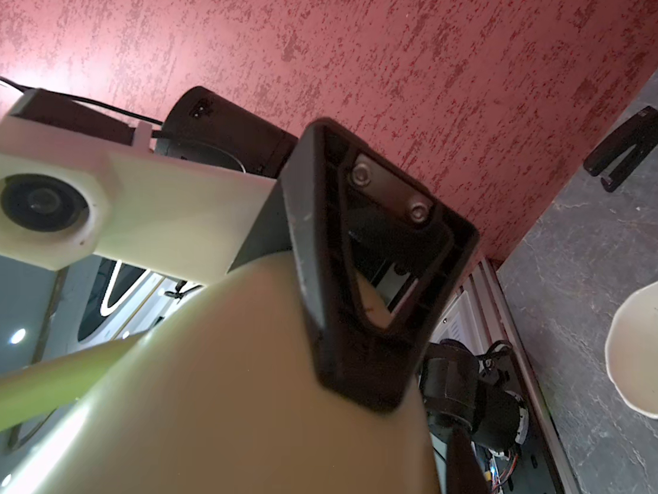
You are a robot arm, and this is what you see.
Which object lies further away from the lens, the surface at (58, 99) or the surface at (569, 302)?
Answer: the surface at (569, 302)
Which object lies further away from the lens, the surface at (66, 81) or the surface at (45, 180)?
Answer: the surface at (66, 81)
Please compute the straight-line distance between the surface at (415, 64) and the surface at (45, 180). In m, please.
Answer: ~0.537 metres
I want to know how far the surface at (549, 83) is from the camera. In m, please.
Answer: ~0.547 metres
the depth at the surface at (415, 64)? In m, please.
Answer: ~0.570 metres
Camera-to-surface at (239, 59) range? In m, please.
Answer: ~0.613 metres
